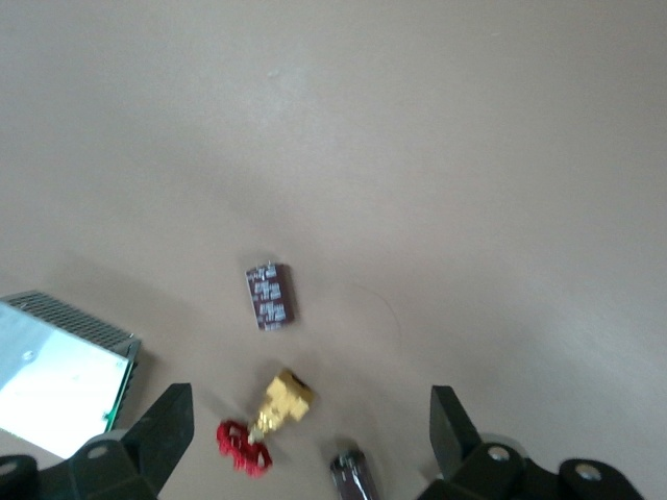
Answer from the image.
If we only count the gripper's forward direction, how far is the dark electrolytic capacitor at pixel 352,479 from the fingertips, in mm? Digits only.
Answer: 136
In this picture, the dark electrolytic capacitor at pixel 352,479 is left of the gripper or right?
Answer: right
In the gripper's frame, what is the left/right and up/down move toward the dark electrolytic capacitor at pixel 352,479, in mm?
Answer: 22 to the right and 124 down
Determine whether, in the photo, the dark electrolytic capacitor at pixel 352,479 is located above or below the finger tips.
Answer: below
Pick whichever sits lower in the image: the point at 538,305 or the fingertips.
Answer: the fingertips
